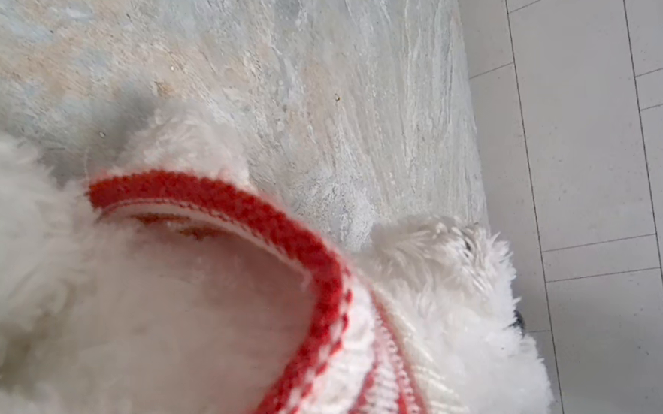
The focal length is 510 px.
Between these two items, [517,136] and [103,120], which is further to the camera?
[517,136]

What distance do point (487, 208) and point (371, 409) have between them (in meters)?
0.62

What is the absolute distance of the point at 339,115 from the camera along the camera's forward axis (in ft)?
1.17

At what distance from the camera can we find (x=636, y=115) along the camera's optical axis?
674mm

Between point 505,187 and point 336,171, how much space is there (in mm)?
460

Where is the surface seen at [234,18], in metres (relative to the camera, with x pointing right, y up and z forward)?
(-0.053, 0.088, 0.272)

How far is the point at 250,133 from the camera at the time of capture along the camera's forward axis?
263 mm

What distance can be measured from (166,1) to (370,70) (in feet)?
0.70

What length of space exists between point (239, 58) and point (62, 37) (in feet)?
0.34

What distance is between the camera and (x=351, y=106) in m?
0.38

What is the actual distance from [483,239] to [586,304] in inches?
22.57

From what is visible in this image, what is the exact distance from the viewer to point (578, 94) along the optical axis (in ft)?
2.31

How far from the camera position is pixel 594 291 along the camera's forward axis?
68.2cm

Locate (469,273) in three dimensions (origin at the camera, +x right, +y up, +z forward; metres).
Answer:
(0.046, -0.023, 0.179)

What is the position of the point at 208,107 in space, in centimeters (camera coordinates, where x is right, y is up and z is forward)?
(-5.9, 4.2, 23.9)

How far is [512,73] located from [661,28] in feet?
0.52

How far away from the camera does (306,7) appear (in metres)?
0.34

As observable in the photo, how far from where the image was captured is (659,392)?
644mm

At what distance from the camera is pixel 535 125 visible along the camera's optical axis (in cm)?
72.4
